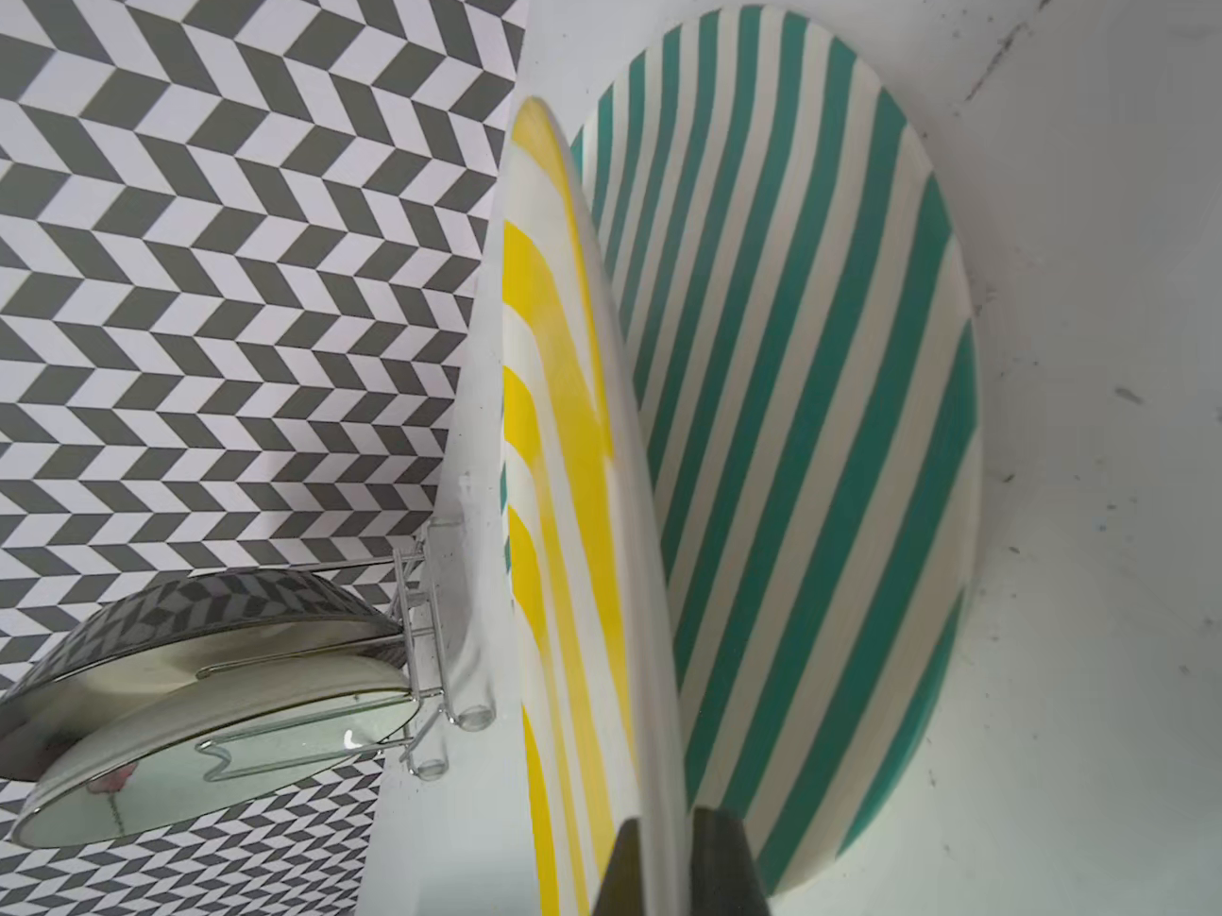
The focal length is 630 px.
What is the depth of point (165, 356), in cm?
35.6
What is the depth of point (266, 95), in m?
0.301
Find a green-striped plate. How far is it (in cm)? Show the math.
Position in the image: (772, 222)
Endpoints: (732, 9), (876, 810)
Apparent size = sqrt((876 - 732)**2 + (810 - 9)**2) = 814 px
Actual size ~ 19.8 cm
Distance = focal length * actual size / apparent size = 630 * 19.8 / 814 = 15.3 cm
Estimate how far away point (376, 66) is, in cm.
30.9
